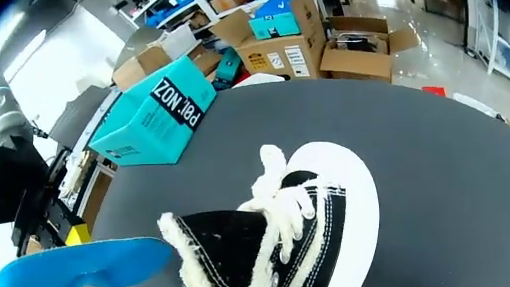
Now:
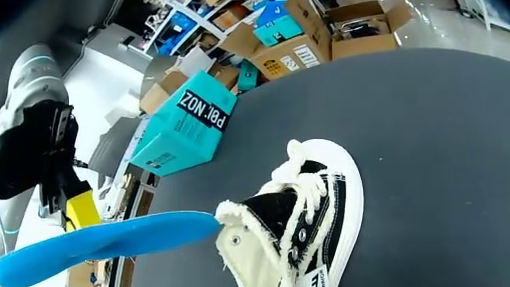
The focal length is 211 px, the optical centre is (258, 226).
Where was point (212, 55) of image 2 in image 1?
[198, 36]
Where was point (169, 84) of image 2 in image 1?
[147, 59]
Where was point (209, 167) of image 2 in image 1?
[172, 170]
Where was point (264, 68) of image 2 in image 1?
[248, 60]
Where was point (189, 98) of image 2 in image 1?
[165, 88]
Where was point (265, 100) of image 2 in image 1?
[246, 102]
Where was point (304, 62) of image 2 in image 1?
[291, 63]
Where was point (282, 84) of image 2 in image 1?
[267, 89]
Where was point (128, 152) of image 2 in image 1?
[91, 124]
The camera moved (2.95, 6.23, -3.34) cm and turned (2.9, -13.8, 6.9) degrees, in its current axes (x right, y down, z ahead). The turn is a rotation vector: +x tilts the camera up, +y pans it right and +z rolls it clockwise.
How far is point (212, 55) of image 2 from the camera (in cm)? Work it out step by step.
Same point in image 1: (198, 36)
Lens distortion: too large to triangulate
Depth ≈ 223.5 cm
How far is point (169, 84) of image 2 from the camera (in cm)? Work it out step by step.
Same point in image 1: (147, 59)
Lens distortion: too large to triangulate
Depth ≈ 131.1 cm
